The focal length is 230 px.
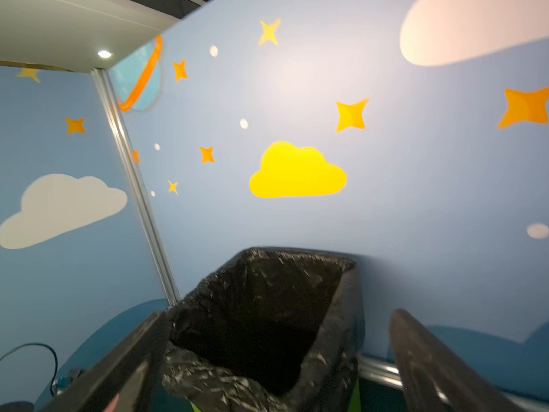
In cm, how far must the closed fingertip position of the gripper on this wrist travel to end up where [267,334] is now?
58.2

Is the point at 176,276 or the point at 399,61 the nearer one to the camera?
the point at 399,61

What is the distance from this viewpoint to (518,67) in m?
0.32

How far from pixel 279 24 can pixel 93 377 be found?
1.758ft

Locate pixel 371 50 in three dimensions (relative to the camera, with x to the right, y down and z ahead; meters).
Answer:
(0.171, -0.256, 0.387)

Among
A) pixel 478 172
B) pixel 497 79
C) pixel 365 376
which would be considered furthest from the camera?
pixel 365 376

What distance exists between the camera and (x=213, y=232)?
72.6 centimetres

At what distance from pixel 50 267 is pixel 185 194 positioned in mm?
391

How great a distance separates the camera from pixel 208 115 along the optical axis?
0.59 meters

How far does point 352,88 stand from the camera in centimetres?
42.1

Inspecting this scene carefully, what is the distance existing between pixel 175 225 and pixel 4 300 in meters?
0.41

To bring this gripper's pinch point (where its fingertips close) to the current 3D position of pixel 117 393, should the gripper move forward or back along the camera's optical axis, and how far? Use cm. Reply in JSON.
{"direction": "back", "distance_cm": 2.1}

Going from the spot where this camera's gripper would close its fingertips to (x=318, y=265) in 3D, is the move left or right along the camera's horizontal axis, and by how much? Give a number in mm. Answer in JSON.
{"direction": "right", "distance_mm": 97}

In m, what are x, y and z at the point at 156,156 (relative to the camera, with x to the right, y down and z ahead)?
(-0.380, -0.152, 0.728)

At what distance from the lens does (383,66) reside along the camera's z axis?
0.39 m

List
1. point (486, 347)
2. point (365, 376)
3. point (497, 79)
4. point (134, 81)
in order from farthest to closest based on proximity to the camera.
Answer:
1. point (134, 81)
2. point (365, 376)
3. point (486, 347)
4. point (497, 79)

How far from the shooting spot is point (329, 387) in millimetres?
297

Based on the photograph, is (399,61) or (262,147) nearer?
(399,61)

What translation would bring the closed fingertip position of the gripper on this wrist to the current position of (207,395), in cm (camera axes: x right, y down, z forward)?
(-7.6, 16.1, 18.3)

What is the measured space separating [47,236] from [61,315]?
0.688 ft

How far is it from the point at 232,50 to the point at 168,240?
636 mm

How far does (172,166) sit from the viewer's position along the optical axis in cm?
70.9

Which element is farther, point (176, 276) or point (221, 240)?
point (176, 276)

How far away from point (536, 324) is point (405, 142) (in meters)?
0.39

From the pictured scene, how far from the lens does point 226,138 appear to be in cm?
58.5

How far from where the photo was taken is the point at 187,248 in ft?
2.68

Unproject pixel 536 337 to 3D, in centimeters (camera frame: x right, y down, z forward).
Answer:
(47.7, 22.4, 43.5)
